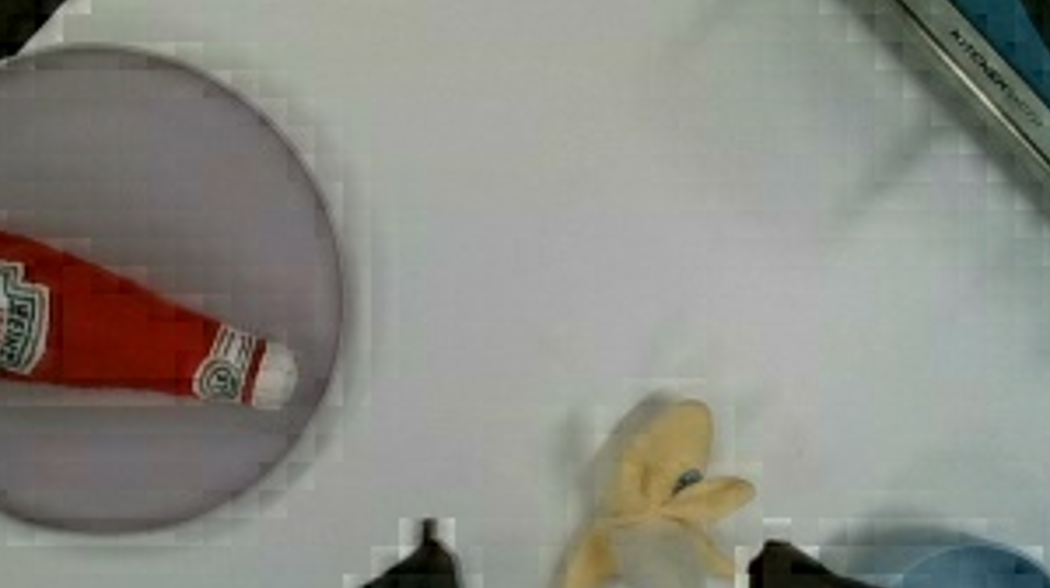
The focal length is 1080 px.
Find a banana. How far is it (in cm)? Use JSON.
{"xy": [652, 519], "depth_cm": 56.5}
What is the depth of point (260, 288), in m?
0.555
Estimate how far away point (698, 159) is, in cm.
56.9
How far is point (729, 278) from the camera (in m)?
0.567
